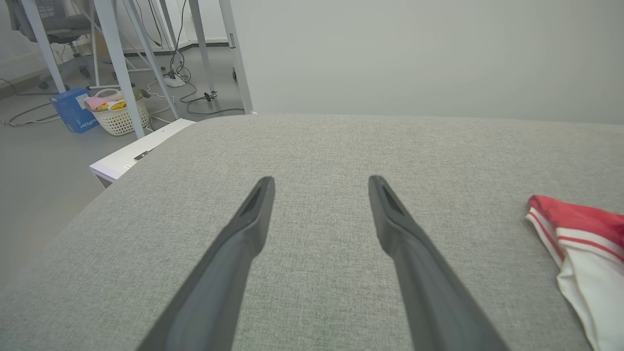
- From where this photo was taken, how far away is the laundry basket at column 119, row 114? Answer in inches.
- 46.5 inches
- Guess how far the point at column 274, row 70 is from the lens. Answer in inches.
- 24.8 inches
- The point at column 282, row 160: more than 20 inches from the lens or not? Write 1 for yes and 0 for no.
- 0
- Estimate the camera's range to the blue box at column 70, row 109. Answer in inches.
- 48.5 inches
